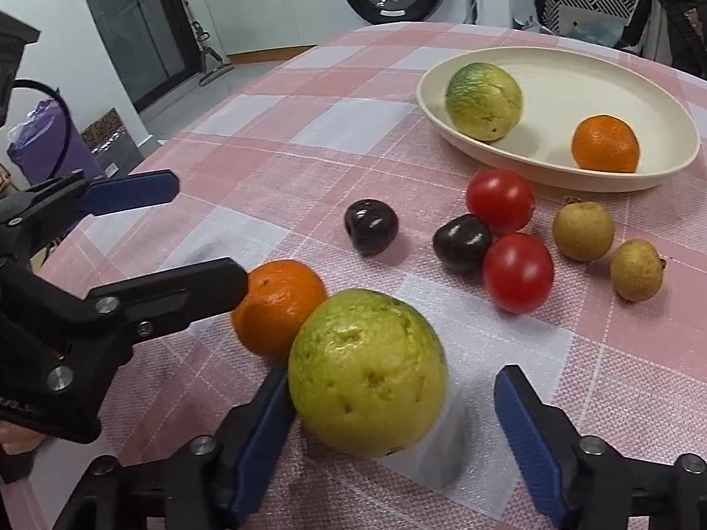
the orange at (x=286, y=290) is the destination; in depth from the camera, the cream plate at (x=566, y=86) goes closer
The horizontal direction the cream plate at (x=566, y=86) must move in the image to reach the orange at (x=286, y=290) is left.
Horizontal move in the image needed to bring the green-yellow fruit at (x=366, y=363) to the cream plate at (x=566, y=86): right.
